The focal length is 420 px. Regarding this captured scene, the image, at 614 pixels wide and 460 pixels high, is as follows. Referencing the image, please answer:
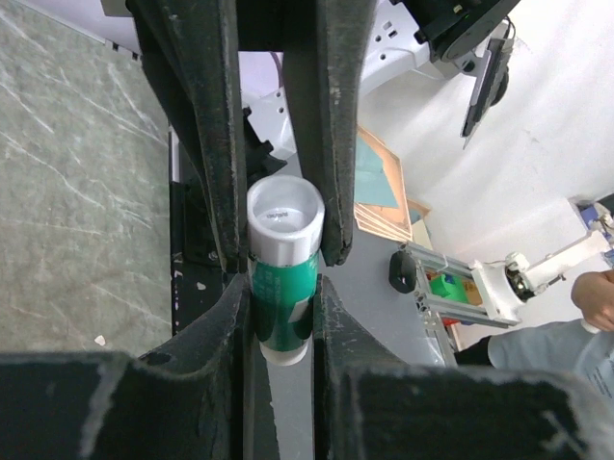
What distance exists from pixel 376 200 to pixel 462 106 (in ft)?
1.80

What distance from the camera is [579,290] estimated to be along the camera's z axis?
0.90 meters

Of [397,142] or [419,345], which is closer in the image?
[419,345]

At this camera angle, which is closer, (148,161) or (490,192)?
(148,161)

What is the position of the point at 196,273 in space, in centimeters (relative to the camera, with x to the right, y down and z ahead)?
(-13.3, 5.3, 50.1)

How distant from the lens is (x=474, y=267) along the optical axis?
1.03 metres

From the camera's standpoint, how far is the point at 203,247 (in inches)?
20.37

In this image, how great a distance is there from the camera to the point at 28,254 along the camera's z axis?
0.39m

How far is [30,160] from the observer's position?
0.43 m

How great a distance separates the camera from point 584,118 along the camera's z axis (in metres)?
1.46

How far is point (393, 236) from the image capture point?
34.76 inches

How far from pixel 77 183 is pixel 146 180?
0.08 m

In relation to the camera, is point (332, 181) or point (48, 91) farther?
point (48, 91)

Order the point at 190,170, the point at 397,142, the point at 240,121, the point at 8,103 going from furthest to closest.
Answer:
1. the point at 397,142
2. the point at 190,170
3. the point at 8,103
4. the point at 240,121

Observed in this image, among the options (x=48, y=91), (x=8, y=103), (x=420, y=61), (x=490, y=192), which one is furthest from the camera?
(x=490, y=192)

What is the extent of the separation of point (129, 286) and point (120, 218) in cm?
8.3

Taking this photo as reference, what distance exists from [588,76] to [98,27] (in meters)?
1.33

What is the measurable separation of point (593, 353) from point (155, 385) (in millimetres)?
999

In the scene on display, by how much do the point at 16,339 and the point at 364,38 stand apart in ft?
1.27

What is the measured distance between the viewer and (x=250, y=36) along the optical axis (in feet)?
0.45

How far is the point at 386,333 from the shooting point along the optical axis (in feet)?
2.30

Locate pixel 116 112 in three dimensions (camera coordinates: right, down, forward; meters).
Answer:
(-0.250, -0.155, 0.544)

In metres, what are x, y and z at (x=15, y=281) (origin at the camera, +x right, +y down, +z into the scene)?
(-0.259, 0.046, 0.367)
